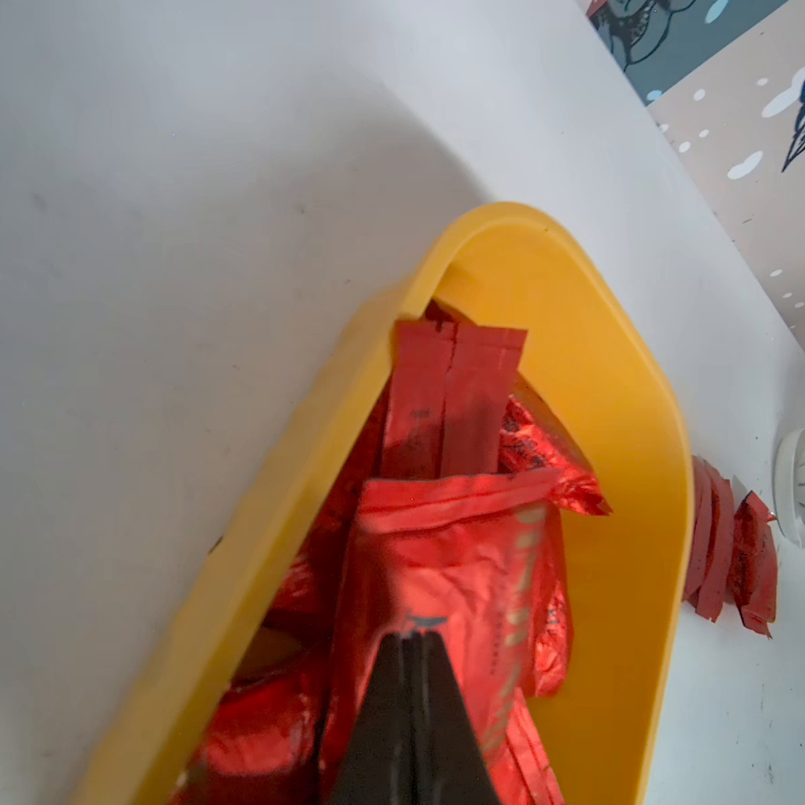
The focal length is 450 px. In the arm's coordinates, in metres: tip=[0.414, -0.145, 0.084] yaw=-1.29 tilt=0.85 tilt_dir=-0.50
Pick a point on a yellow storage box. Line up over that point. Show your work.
Yellow storage box: pixel (507, 270)
Going straight down, the gripper lands at: (319, 596)
Gap right in the image ≈ 0.057 m
Gap up in the image ≈ 0.095 m
Image right, in the arm's axes = (cos(yaw), sin(yaw)) = (cos(-1.29), sin(-1.29)) = (0.277, -0.961)
Image up, in the arm's axes = (-sin(yaw), cos(yaw)) = (0.961, 0.277)
Move = gap right · image right + gap up · image up = 0.057 · (0.277, -0.961) + 0.095 · (0.961, 0.277) = (0.107, -0.028) m
Goal = tip + move = (0.414, -0.145) + (0.107, -0.028) = (0.521, -0.173) m
Distance to move = √(0.107² + (-0.028)²) = 0.111 m
Lined up before moving (within 0.02 m)? 0.111 ≥ 0.02, so no
